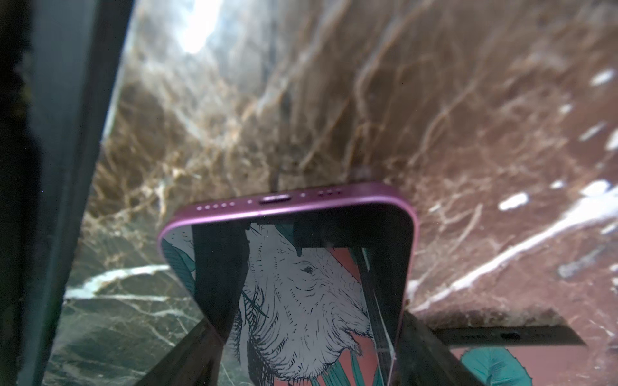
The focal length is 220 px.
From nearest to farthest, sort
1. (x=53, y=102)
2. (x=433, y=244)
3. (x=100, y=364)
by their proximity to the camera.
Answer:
(x=53, y=102) → (x=433, y=244) → (x=100, y=364)

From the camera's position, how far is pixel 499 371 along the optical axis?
4.15 inches

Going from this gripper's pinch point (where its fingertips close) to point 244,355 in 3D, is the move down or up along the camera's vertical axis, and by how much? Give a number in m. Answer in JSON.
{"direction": "down", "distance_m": 0.019}

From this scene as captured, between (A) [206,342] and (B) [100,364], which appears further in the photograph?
(B) [100,364]

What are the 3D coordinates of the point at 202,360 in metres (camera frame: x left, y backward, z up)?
(0.037, -0.077, -0.054)

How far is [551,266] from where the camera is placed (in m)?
0.073

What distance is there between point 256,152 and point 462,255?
2.81 inches

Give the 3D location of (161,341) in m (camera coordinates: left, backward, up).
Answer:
(0.075, -0.112, -0.069)

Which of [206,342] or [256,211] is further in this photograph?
[206,342]

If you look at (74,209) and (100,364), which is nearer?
(74,209)

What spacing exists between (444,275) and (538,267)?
0.031m

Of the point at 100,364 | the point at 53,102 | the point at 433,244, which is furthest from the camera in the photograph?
the point at 100,364

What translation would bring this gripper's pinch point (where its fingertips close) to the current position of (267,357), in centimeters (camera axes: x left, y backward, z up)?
(1.9, -0.6, -1.9)

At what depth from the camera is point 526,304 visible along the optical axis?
8.7cm

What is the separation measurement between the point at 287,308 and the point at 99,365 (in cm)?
13.9

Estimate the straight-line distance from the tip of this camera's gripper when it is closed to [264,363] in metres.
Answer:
0.032

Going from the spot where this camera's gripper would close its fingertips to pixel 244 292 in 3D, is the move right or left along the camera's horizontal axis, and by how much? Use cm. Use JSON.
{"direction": "left", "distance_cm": 2.4}

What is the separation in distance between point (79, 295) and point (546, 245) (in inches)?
6.72

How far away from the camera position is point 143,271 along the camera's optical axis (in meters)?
0.078

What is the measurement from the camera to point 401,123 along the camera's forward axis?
0.155ft

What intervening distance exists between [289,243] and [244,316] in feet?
0.139

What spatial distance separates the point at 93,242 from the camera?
0.231 ft

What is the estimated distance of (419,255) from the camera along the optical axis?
0.071 meters

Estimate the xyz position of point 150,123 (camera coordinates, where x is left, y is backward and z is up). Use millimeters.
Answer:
(35, -48, 16)

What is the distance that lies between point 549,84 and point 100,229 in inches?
4.65

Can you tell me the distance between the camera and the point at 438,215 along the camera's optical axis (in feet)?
0.202

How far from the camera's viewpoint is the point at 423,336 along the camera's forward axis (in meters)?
0.074
